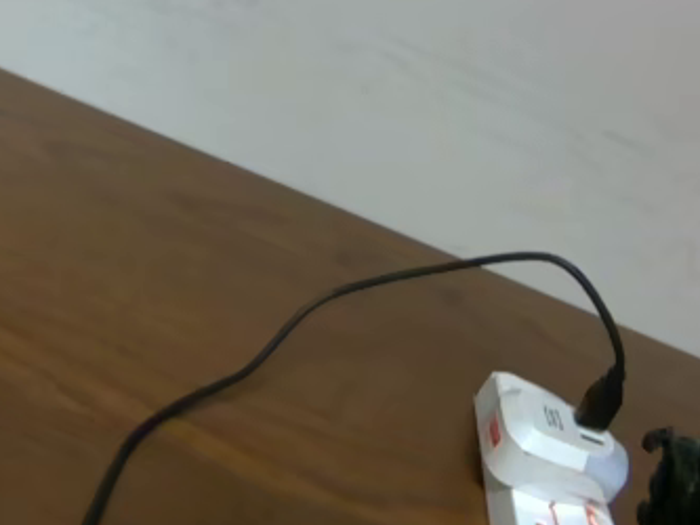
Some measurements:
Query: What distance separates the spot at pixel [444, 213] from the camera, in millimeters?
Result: 622 millimeters
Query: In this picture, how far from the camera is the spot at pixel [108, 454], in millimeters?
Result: 292 millimeters
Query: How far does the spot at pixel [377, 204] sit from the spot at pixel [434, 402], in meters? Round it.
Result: 0.25 meters
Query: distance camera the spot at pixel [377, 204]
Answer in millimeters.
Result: 625 millimeters
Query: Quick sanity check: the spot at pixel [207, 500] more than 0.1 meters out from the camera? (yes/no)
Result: Yes
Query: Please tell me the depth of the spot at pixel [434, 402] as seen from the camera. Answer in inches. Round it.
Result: 17 inches
